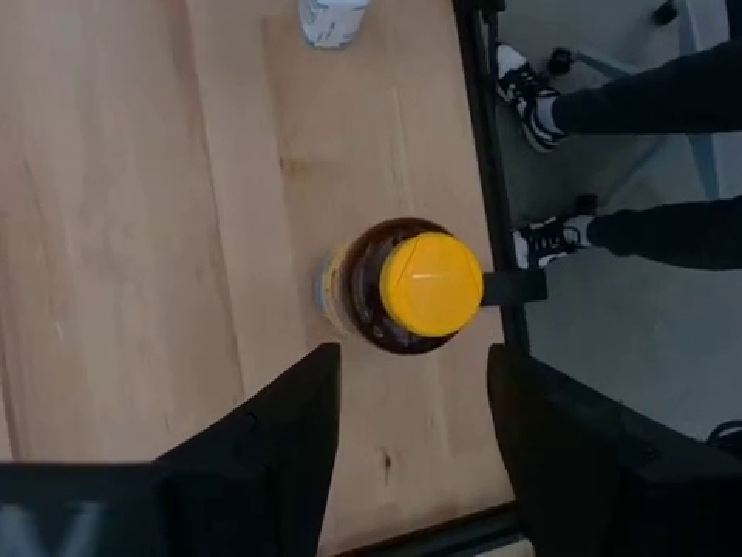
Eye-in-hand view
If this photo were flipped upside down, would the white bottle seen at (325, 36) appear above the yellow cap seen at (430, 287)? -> no
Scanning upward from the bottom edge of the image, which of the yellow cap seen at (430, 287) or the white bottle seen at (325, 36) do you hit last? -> the white bottle
